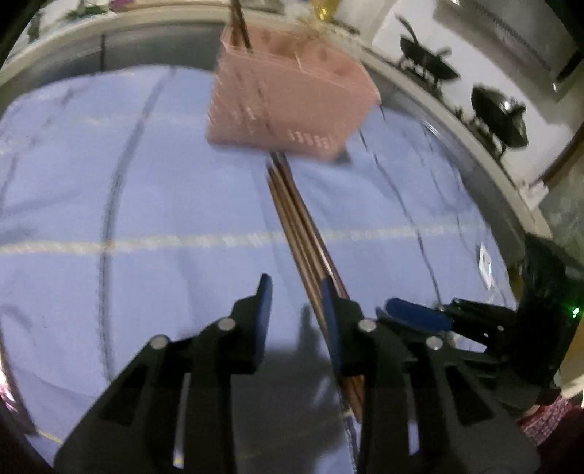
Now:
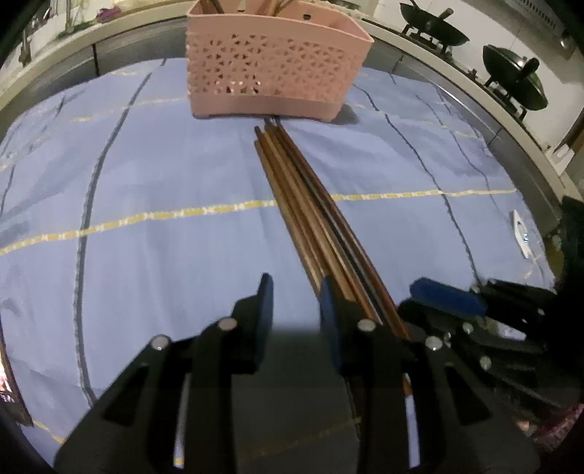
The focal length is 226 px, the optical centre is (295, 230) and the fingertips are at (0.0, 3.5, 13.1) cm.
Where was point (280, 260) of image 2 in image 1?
[287, 284]
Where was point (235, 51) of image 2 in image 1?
[257, 89]
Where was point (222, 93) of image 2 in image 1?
[240, 127]
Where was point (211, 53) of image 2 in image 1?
[236, 87]
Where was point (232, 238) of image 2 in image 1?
[248, 264]
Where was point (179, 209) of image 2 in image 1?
[200, 234]
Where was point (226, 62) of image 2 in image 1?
[248, 98]
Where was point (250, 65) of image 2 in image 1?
[268, 104]
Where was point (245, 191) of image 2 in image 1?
[258, 224]
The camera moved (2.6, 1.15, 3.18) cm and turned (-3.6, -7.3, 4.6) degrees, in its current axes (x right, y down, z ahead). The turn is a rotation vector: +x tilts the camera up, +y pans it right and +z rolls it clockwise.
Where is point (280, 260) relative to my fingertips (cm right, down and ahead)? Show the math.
Same point in image 1: (287, 284)
Lens distortion: small
With the camera's turn undone = (287, 284) rotated by (3.6, 7.3, -4.6) degrees = (320, 269)
Shift in x = 320 − 280 = 40 px
Pixels from centre = 320 − 295 = 25 px
Depth = (focal length × move right − pixels from centre × move ahead) / shift = (226 × 2.6 − 25 × 3.18) / 40 = (587.6 − 79.5) / 40 = 508.1 / 40 = 12.7 cm
Right of the camera = (x − centre x) × depth / focal length = (280 − 295) × 12.7 / 226 = -0.8 cm
Down from the camera = (y − centre y) × depth / focal length = (260 − 230) × 12.7 / 226 = 1.7 cm
Offset = (right, down, depth) − fingertips = (-0.8, 1.7, 12.7) − (0.0, 3.5, 13.1) = (-0.8, -1.8, -0.4) cm
Would closing now pinch that exact spot? no
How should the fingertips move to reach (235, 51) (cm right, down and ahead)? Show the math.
Same point in image 1: (257, 89)
Lens distortion: too large to triangulate
Estimated depth ≈ 13.2 cm
Right of the camera ≈ -4.8 cm
Down from the camera ≈ -14.3 cm
Offset = (right, down, depth) − fingertips = (-4.8, -14.3, 13.2) − (0.0, 3.5, 13.1) = (-4.8, -17.8, 0.1) cm
Would closing now pinch that exact spot? no
